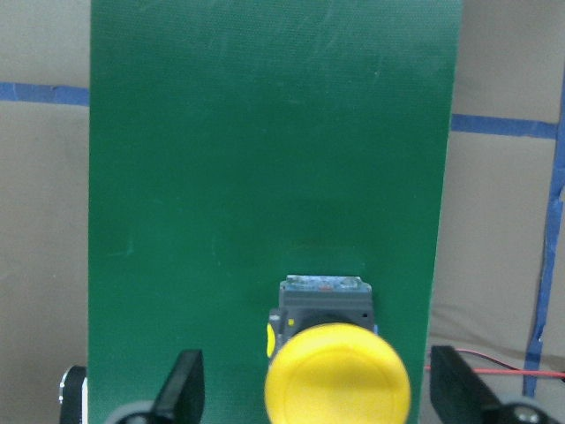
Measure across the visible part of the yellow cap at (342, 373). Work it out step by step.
Physical size ≈ 4.6 cm
Edges: (268, 373), (406, 373)
Size in pixels = 406 - 268 = 138 px
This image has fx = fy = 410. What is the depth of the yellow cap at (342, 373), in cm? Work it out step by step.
Depth = focal length · physical size / size in pixels = 410 · 4.6 / 138 = 13.7 cm
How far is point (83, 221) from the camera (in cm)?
24.5
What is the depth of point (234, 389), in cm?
18.2
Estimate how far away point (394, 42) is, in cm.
16.4
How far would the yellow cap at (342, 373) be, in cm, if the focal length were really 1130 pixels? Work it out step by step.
Depth = focal length · physical size / size in pixels = 1130 · 4.6 / 138 = 37.7 cm
